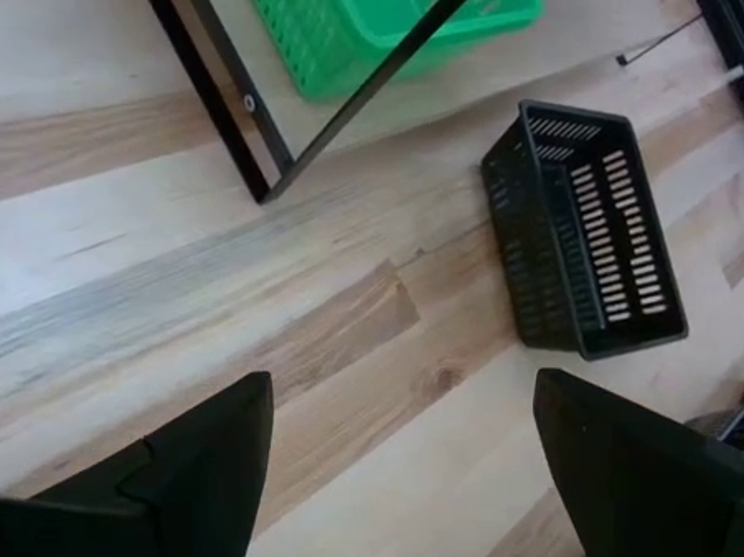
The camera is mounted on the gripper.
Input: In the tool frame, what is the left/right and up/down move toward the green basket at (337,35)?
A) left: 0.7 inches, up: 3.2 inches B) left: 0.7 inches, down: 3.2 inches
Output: A
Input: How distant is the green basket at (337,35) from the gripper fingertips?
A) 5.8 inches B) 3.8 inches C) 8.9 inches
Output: A
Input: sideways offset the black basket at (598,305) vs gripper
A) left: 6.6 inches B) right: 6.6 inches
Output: B
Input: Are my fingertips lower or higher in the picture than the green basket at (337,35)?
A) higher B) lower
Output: B
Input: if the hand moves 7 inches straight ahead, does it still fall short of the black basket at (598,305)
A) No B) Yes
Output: B
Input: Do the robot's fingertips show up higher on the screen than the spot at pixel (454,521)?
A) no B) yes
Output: B
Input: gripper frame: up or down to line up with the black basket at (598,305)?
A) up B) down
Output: B
